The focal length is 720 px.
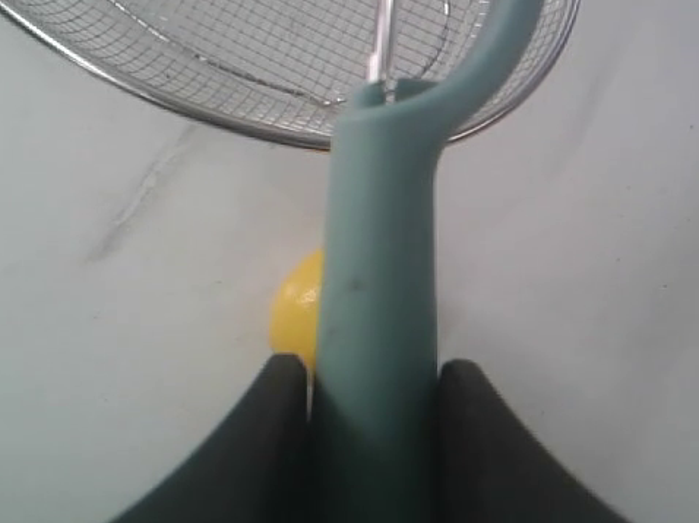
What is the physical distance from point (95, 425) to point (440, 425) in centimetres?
26.2

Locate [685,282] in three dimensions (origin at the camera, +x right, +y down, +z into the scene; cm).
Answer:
(17.1, 1.1, 36.5)

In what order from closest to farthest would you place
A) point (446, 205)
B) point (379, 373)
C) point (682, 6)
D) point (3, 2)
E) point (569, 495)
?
point (569, 495) < point (379, 373) < point (3, 2) < point (446, 205) < point (682, 6)

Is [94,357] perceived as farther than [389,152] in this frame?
Yes

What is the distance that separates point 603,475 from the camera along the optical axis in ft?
1.133

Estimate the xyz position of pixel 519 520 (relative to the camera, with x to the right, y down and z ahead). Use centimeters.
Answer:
(1.7, 2.5, 7.2)

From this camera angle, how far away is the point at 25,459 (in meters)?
0.319

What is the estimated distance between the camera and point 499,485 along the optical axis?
0.256ft

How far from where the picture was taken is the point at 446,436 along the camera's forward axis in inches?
3.70

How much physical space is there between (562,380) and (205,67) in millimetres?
231

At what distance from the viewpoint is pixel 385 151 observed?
4.48 inches

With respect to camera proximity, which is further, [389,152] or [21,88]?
[21,88]

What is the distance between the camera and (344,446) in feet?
0.298

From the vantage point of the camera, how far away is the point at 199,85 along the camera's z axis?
0.351 meters

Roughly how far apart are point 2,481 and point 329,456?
0.278m

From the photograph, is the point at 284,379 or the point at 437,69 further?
the point at 437,69

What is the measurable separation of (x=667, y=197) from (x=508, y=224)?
88 millimetres

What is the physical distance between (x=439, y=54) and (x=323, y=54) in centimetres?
5.9

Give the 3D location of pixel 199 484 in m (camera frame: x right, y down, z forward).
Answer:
(-0.016, 0.023, 0.078)

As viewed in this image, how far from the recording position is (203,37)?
355 mm

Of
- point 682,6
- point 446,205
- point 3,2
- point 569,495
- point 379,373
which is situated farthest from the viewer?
point 682,6

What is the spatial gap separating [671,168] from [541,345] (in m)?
0.120

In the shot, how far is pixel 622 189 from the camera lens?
37.0cm
